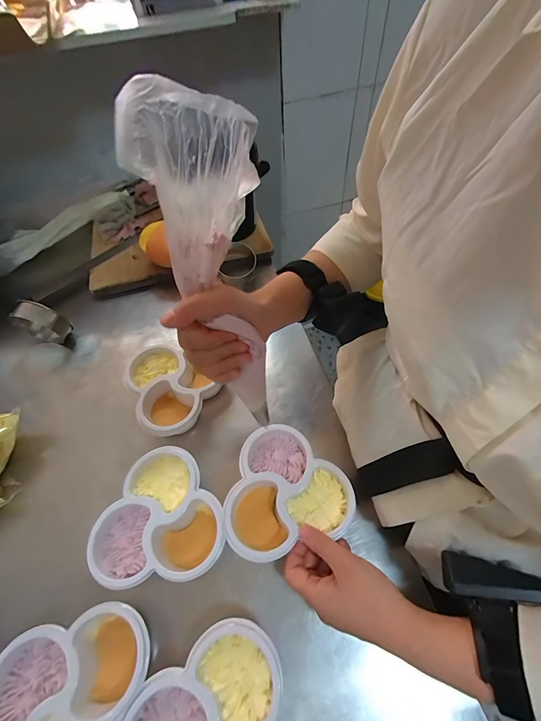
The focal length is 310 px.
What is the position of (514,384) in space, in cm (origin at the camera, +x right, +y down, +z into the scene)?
(13.1, 1.3, 16.8)

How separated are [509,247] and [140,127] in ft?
0.915

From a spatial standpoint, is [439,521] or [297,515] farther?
[297,515]

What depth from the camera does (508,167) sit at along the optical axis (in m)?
0.152

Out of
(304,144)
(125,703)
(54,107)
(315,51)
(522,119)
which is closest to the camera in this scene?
(522,119)

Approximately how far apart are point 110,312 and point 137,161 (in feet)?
1.155

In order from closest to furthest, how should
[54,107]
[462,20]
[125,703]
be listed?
1. [462,20]
2. [125,703]
3. [54,107]

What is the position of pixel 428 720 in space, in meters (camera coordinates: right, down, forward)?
(0.141, 0.322, 0.280)

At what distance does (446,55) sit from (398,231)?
0.099 meters

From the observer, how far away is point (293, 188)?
947 mm

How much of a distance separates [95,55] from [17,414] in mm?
622

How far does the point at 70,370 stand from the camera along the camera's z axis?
1.670 ft

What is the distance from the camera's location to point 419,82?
20.1cm

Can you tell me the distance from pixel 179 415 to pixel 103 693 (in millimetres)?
277

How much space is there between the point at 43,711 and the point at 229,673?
0.156 m

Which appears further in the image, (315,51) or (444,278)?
(315,51)

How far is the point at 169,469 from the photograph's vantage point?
380 mm

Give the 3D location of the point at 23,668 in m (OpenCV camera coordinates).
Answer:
(-0.231, 0.287, 0.292)

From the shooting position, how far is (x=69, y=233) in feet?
2.144

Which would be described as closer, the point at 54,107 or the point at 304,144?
the point at 54,107

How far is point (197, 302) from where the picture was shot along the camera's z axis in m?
0.262

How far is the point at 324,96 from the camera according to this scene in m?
0.777

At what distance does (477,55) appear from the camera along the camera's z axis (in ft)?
0.521
